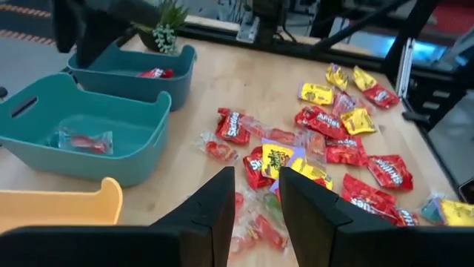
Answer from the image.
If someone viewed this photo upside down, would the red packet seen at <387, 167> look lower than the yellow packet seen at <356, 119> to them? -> No.
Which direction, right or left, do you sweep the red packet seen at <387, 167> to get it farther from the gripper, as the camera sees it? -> Right.
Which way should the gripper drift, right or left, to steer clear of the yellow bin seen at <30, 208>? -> Right.
